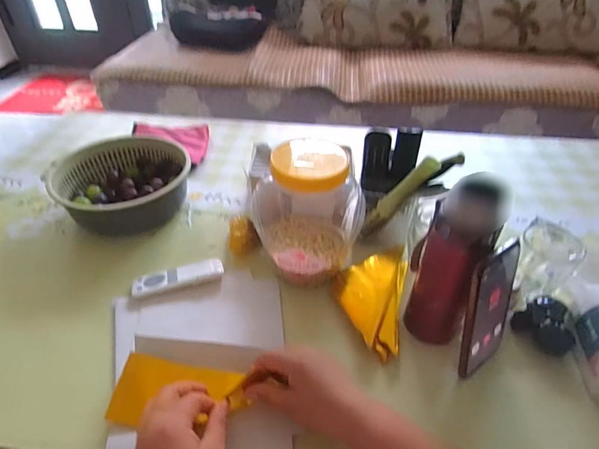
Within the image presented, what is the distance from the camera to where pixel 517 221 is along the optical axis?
0.691 metres

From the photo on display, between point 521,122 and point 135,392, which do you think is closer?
point 135,392

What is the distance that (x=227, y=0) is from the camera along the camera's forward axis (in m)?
1.835

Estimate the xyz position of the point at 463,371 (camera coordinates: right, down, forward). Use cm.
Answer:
(19.1, 17.1, 45.2)

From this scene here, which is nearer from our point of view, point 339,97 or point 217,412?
point 217,412

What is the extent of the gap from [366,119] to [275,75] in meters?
0.345

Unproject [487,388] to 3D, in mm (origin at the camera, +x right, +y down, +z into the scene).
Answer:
(218, 191, 453)

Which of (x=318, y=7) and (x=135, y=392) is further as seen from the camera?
(x=318, y=7)

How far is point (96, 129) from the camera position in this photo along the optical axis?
0.899 metres

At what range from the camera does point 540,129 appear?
1283 mm

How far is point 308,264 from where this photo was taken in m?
0.506

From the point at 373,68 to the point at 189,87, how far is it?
68.0cm

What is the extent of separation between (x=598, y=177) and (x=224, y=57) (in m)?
1.217

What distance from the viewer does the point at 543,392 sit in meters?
0.446

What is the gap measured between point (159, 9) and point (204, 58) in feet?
4.190

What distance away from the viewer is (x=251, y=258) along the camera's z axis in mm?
592

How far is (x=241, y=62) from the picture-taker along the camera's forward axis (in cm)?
140.5

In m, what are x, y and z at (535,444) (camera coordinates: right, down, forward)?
(0.252, 0.236, 0.415)

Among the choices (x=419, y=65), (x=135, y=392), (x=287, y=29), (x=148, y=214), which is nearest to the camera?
(x=135, y=392)

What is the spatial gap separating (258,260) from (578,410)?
1.415ft

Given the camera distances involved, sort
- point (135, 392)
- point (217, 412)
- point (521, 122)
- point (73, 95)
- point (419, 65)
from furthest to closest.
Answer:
point (73, 95) → point (419, 65) → point (521, 122) → point (135, 392) → point (217, 412)

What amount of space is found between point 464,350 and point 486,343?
3.5 centimetres

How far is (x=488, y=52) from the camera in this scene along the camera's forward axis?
1.598m
